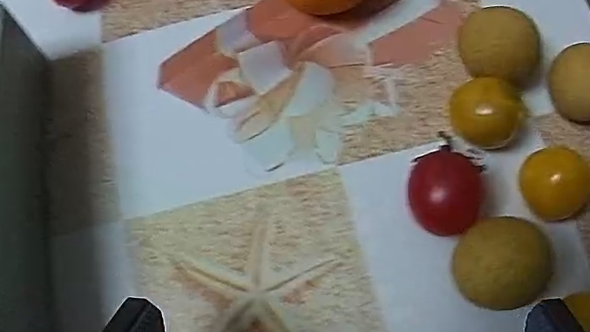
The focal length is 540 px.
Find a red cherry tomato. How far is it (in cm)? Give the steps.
Position in the image: (442, 187)
Edges: (426, 155), (466, 230)
Size in pixels = sqrt((466 - 426)^2 + (230 - 155)^2) = 85 px
Physical size ≈ 2.3 cm
Distance from the camera = focal length * physical size / size in pixels = 540 * 2.3 / 85 = 14.6 cm
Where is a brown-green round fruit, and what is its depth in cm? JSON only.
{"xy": [500, 262], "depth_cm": 13.0}
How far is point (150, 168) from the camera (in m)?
0.155
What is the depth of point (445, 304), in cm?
14.5
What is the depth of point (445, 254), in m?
0.150
